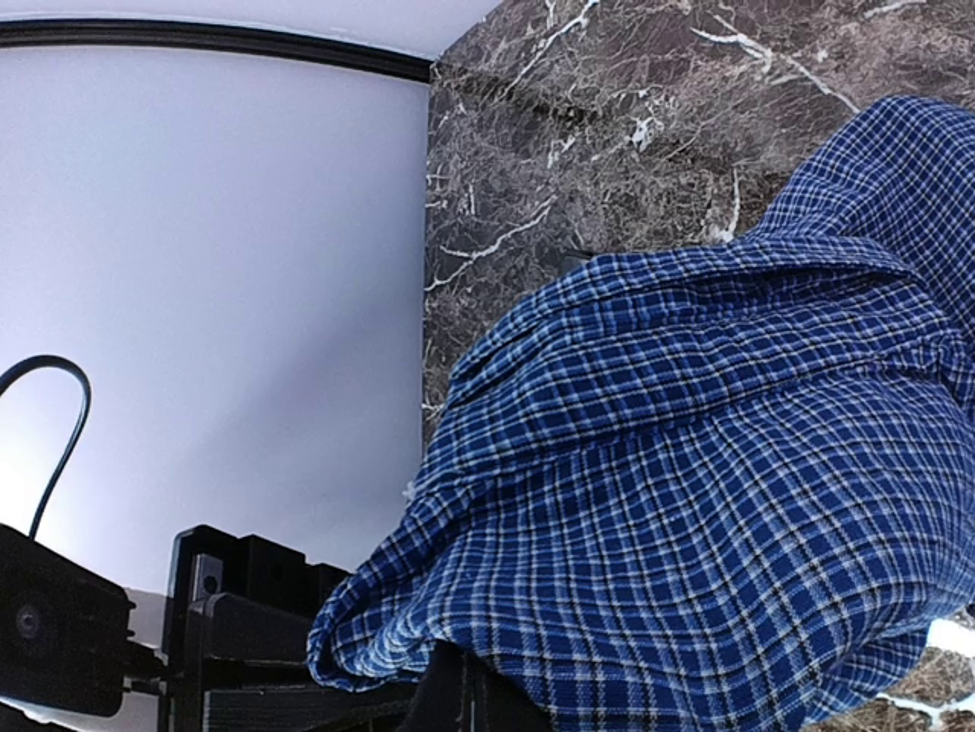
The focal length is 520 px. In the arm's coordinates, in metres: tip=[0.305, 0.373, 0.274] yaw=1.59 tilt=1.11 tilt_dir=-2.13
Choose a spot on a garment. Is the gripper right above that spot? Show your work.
Garment: at (689, 517)
Where the gripper would land: (880, 474)
Offset right in the image ~ 0.014 m (as if seen from straight overhead; perspective puts the point's pixel left of the landing spot)
Offset up in the image ~ 0.019 m (as if seen from straight overhead; perspective puts the point's pixel below the landing spot)
Image right, in the arm's axes = (cos(yaw), sin(yaw)) = (cos(1.59), sin(1.59)) = (-0.019, 1.000)
Image up, in the arm's axes = (-sin(yaw), cos(yaw)) = (-1.000, -0.019)
Move = offset right * image right + offset up * image up = 0.014 * (-0.019, 1.000) + 0.019 * (-1.000, -0.019) = (-0.019, 0.014) m
Goal = tip + move = (0.305, 0.373) + (-0.019, 0.014) = (0.286, 0.387) m
Distance to move = sqrt((-0.019)**2 + 0.014**2) = 0.024 m
Lined up (within 0.02 m)? 0.024 >= 0.02, so no
